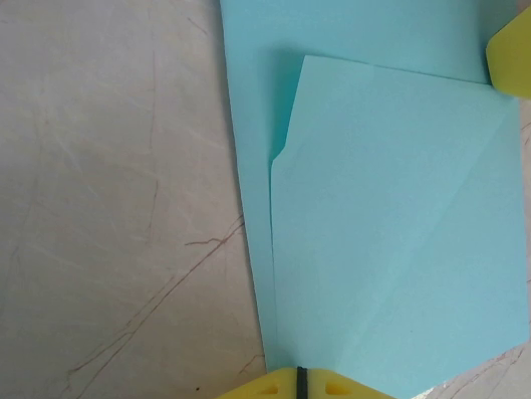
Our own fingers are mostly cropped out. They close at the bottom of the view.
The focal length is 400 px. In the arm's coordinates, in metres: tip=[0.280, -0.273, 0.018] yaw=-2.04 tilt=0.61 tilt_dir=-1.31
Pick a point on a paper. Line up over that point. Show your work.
Paper: at (397, 195)
Spot straight below the gripper: (297, 387)
Offset right in the picture ≈ 0.029 m
Offset up in the picture ≈ 0.047 m
Picture right, in the arm's axes = (cos(yaw), sin(yaw)) = (cos(-2.04), sin(-2.04)) = (-0.452, -0.892)
Picture up, in the arm's axes = (-sin(yaw), cos(yaw)) = (0.892, -0.452)
Move = offset right × picture right + offset up × picture up = 0.029 × (-0.452, -0.892) + 0.047 × (0.892, -0.452) = (0.029, -0.047) m
New position = tip + move = (0.280, -0.273) + (0.029, -0.047) = (0.309, -0.320) m
Distance to move = √(0.029² + (-0.047)²) = 0.055 m
Lined up before the move (within 0.02 m)? 0.055 ≥ 0.02, so no
